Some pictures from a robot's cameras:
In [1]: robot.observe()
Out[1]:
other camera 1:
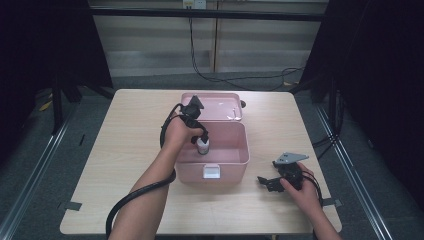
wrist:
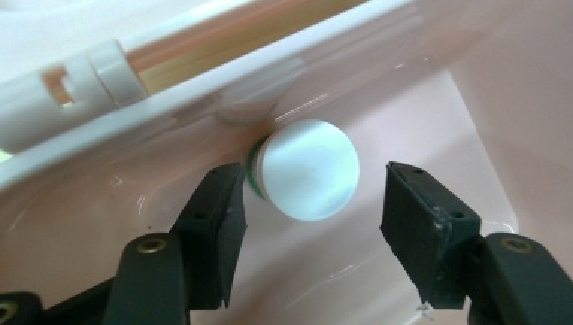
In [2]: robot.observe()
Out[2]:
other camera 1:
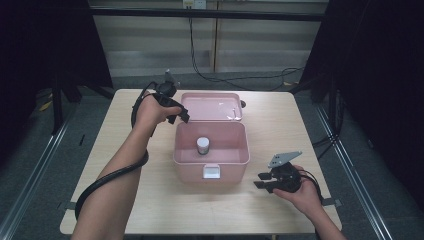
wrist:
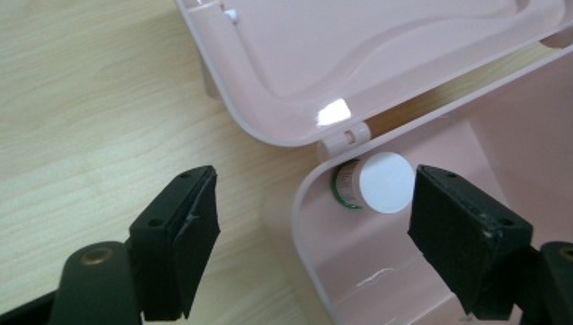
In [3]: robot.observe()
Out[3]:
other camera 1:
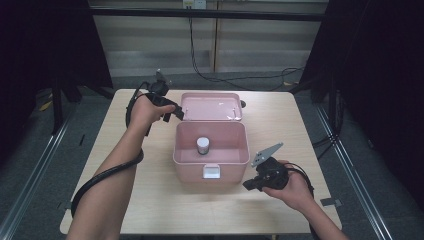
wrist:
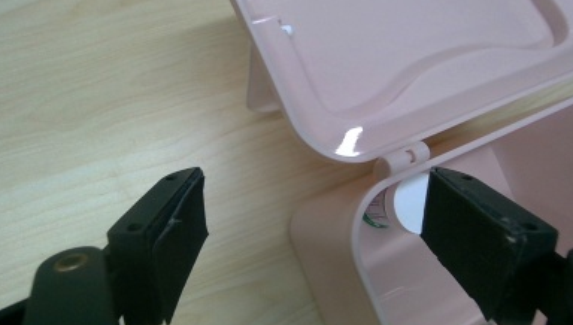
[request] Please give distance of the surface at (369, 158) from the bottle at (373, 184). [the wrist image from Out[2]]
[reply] The direct distance between the surface at (369, 158) and the bottle at (373, 184) works out to 0.016 m.
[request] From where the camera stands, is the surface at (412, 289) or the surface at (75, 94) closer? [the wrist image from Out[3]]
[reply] Out of the surface at (412, 289) and the surface at (75, 94), closest to the camera is the surface at (75, 94).
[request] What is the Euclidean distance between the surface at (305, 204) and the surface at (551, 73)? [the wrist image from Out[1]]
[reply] The distance separating the surface at (305, 204) and the surface at (551, 73) is roughly 0.148 m.
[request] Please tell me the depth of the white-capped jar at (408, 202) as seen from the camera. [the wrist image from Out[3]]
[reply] In camera coordinates, the white-capped jar at (408, 202) has a depth of 0.206 m.
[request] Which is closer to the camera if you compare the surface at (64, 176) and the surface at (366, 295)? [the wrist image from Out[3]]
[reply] Of the surface at (64, 176) and the surface at (366, 295), the camera is closer to the surface at (366, 295).
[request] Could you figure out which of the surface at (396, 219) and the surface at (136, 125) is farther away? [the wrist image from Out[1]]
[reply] Seen from the camera, of the surface at (396, 219) and the surface at (136, 125) the further one is the surface at (396, 219).
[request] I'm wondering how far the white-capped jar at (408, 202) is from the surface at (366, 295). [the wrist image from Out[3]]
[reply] The direct distance between the surface at (366, 295) and the white-capped jar at (408, 202) works out to 0.099 m.
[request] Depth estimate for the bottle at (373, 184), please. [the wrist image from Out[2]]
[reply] The bottle at (373, 184) appears at a camera distance of 0.205 m.
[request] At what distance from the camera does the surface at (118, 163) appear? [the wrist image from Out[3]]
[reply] The camera depth at the surface at (118, 163) is 0.222 m.
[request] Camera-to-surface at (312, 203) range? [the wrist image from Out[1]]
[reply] The camera is separated from the surface at (312, 203) by 0.097 m.
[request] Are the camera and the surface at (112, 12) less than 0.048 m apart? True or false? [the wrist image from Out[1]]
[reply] false
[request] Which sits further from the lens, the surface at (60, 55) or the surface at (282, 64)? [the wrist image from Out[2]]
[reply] Of the surface at (282, 64) and the surface at (60, 55), the one sitting further away is the surface at (60, 55).
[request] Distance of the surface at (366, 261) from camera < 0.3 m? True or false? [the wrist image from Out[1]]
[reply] true
